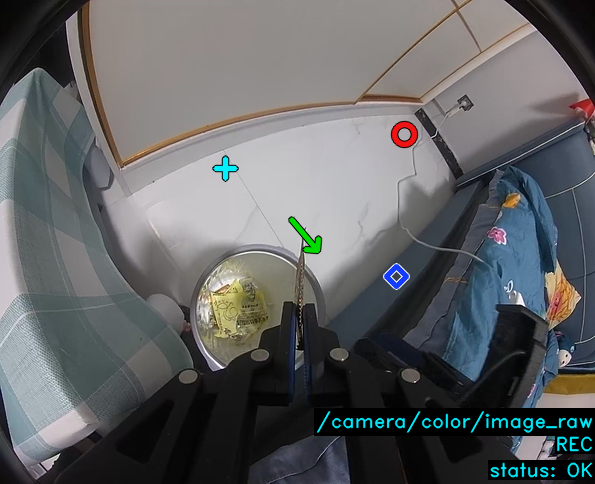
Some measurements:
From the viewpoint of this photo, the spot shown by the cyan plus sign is 57.5 cm away.
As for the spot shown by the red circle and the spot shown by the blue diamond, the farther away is the spot shown by the red circle.
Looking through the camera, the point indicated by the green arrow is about 63.7 cm away.
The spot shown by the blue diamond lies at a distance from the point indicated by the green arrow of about 22.9 cm.
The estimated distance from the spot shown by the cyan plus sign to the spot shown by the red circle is 94.2 cm.
